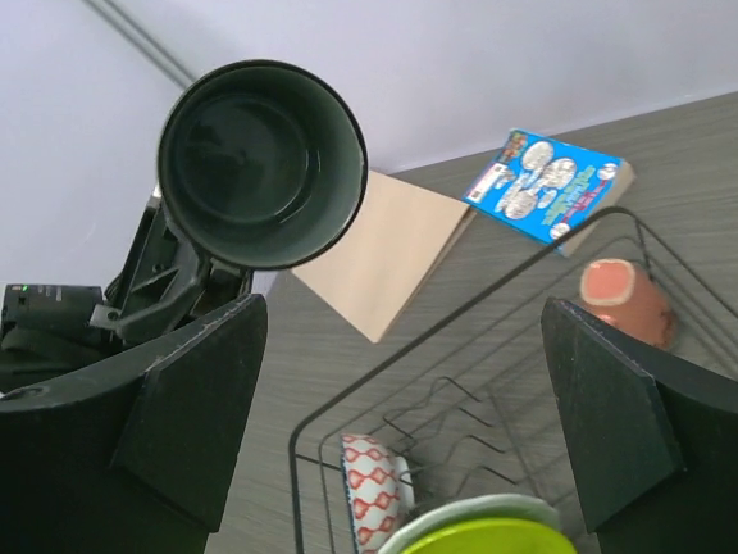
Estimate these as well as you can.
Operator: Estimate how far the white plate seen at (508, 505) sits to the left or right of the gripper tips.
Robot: Right 70 millimeters.
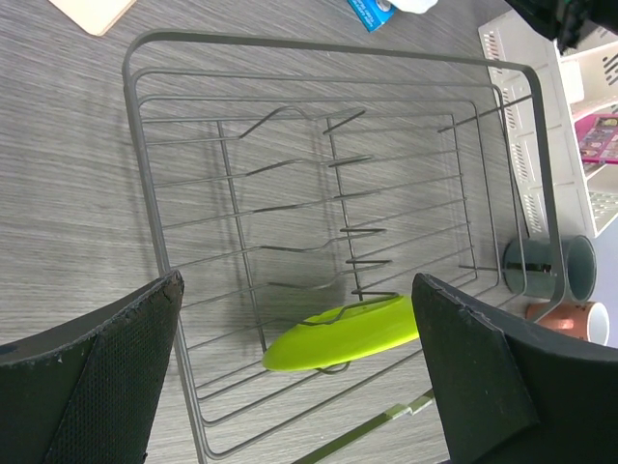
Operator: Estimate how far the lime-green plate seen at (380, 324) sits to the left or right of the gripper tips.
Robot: Right 48 millimeters.
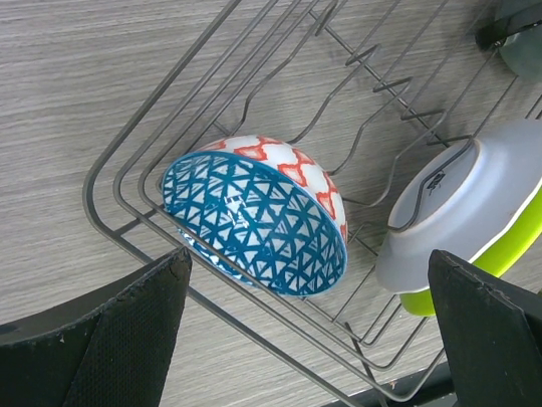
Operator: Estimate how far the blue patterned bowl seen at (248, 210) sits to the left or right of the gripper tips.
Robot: Left 48 millimeters.
